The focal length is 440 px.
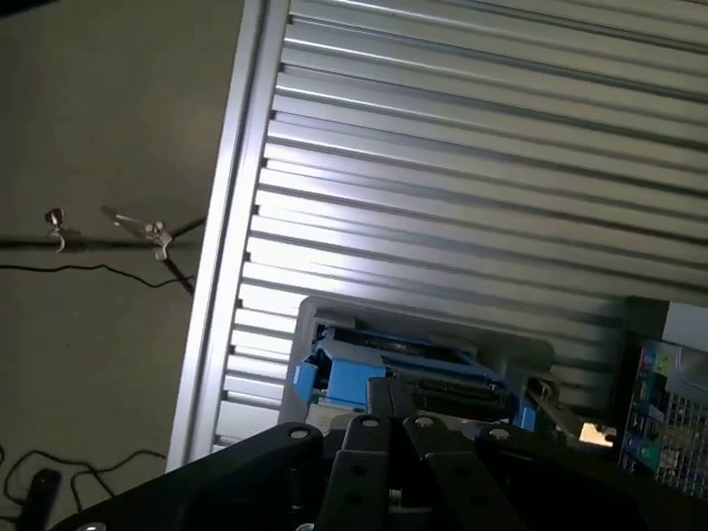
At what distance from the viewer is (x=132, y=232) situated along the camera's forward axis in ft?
4.152

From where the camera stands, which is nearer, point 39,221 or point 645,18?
point 645,18

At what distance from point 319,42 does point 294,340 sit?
9.78 inches

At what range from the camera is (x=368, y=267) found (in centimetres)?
36.5

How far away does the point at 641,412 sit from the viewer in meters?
0.337

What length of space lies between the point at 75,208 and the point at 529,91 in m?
1.327

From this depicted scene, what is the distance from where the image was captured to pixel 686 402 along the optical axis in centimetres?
29.9

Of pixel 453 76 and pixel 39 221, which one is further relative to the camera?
pixel 39 221

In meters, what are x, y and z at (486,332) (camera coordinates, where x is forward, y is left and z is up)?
(0.364, -0.111, -0.052)

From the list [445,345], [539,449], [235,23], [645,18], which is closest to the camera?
[539,449]

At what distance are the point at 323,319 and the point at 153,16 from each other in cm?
133.6

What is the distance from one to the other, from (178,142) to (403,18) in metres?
1.059

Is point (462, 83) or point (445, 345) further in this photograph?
point (462, 83)

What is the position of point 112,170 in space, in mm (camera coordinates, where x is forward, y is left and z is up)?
(1263, 706, 291)

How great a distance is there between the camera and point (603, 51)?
1.181 feet

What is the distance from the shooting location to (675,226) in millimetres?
364

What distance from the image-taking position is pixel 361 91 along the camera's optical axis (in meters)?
0.361

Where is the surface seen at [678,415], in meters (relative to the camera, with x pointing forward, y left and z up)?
(0.303, -0.229, -0.102)

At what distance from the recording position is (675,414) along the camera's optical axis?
306 millimetres

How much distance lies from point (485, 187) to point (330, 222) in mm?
133

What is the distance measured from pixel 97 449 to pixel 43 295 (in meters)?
0.474

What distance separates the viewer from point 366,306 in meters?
0.365

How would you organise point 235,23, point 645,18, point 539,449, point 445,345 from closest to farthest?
point 539,449, point 445,345, point 645,18, point 235,23
